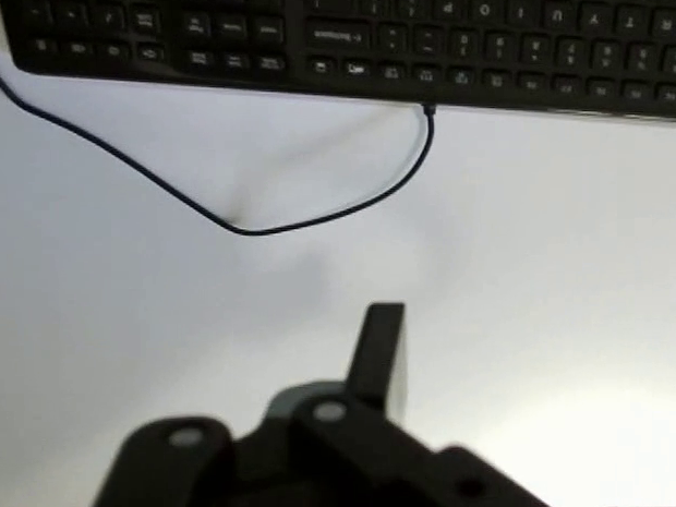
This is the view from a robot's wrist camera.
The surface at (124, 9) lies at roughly 442mm from the camera.
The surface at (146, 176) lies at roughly 526mm from the camera.
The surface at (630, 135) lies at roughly 453mm from the camera.
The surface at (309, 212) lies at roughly 521mm from the camera.
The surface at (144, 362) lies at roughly 622mm from the camera.
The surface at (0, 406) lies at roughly 676mm from the camera.
